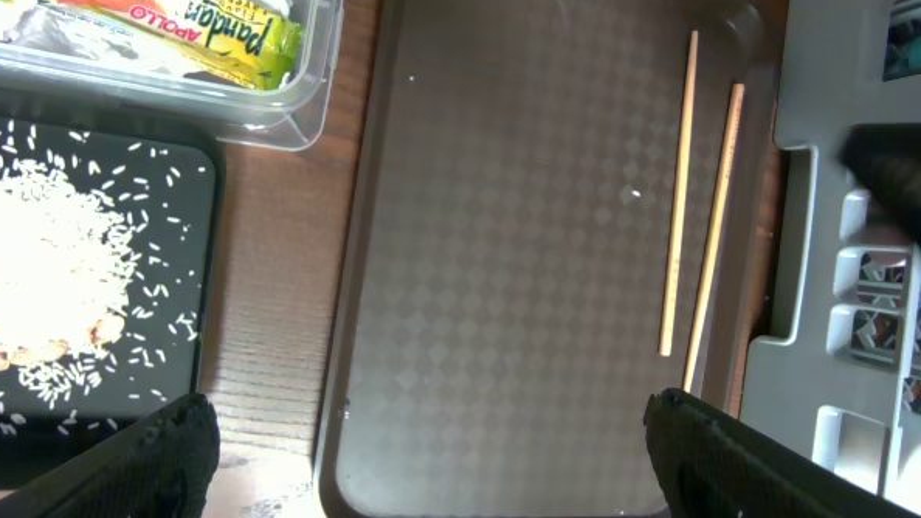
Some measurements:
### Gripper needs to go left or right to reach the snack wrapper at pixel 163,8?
Going by the photo, left.

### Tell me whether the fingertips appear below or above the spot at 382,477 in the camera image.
The fingertips appear above the spot at 382,477 in the camera image.

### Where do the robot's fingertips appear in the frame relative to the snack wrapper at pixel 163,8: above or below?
In the frame, the robot's fingertips are below the snack wrapper at pixel 163,8.

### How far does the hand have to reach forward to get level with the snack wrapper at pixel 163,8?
21.0 cm more.

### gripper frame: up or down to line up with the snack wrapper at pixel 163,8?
You'd move up.

